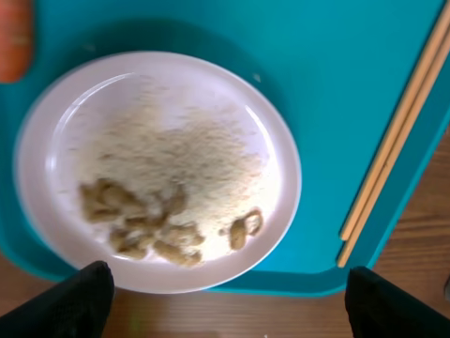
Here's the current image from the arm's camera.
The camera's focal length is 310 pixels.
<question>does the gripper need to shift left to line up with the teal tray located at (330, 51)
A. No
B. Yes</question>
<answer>A</answer>
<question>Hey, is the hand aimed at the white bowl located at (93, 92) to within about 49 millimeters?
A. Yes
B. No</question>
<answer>B</answer>
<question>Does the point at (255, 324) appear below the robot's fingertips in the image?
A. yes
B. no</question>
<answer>A</answer>
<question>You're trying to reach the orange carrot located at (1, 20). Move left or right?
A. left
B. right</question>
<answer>A</answer>
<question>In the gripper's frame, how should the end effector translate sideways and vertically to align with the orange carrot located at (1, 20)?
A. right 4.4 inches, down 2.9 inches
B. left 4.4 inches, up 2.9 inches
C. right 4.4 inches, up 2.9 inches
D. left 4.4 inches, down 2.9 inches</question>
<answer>B</answer>
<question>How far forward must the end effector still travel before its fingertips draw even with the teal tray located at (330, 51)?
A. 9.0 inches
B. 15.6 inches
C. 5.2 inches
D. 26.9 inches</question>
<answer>C</answer>
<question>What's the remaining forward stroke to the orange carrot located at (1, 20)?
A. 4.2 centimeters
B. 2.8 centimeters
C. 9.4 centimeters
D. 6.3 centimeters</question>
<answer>C</answer>
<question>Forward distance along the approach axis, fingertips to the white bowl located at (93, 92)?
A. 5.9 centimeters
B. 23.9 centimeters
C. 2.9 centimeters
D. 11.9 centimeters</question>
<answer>D</answer>
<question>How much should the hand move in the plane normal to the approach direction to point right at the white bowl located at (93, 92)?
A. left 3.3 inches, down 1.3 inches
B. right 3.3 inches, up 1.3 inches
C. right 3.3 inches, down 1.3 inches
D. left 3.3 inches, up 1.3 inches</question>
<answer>D</answer>
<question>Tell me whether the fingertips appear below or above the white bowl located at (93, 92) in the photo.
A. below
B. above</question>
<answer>A</answer>
